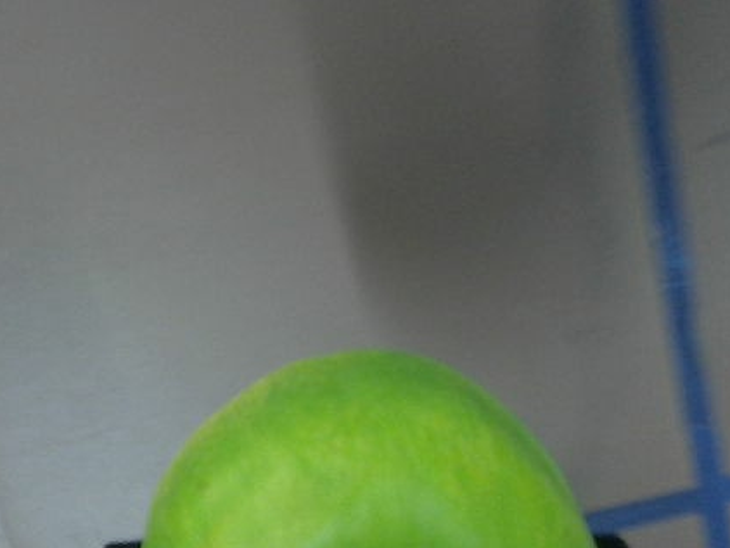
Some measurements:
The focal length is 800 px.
(1) What's the camera depth reading for the surface at column 557, row 187? Tell me briefly.
Solution: Maybe 10.4 in.
(2) What's the depth to the surface at column 500, row 191? Answer in a sentence.
Solution: The depth is 10.3 in.
(3) distance camera the surface at column 253, row 133
Tell me briefly.
Solution: Estimated at 9.9 in.
(4) From this vantage point, how far off is the surface at column 419, row 291? Tell me briefly.
Solution: Close to 10.5 in.
(5) i need the depth for the surface at column 0, row 388
Answer in a sentence.
Solution: The surface at column 0, row 388 sits about 10.3 in away.
(6) Where along the depth axis is the surface at column 455, row 26, counting from the camera? Answer in a sentence.
Solution: It's 9.9 in away.
(7) Give me the range from the camera to the surface at column 192, row 545. Tell me briefly.
Solution: Depth: 5.2 in.
(8) The surface at column 253, row 133 to the surface at column 192, row 545, how far? Tell me briefly.
Solution: Straight line: 5.9 in.
